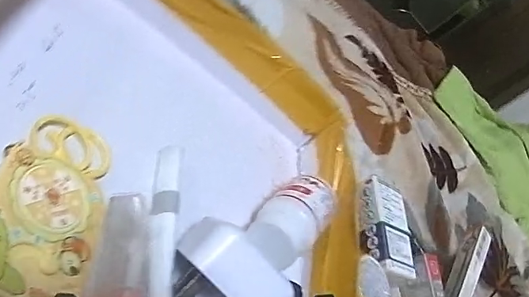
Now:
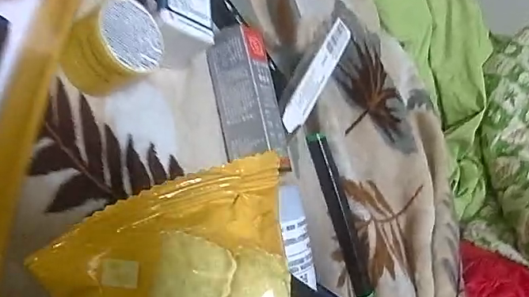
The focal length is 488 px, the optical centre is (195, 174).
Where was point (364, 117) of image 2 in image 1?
[494, 296]
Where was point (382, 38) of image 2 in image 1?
[503, 219]
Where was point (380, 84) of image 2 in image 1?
[505, 265]
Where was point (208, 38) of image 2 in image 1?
[412, 275]
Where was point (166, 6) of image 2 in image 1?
[388, 256]
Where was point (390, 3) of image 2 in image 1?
[507, 185]
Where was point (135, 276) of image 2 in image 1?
out of view
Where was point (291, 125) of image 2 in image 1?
out of view
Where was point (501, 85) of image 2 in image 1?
out of view
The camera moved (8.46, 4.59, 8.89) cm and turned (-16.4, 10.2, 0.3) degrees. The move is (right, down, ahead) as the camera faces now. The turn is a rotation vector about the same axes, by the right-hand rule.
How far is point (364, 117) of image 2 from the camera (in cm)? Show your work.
Match in image 1: (494, 296)
Lens distortion: too large to triangulate
Estimated depth ≈ 44.3 cm
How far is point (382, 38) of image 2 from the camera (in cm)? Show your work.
Match in image 1: (503, 219)
Lens distortion: too large to triangulate
Estimated depth ≈ 51.6 cm
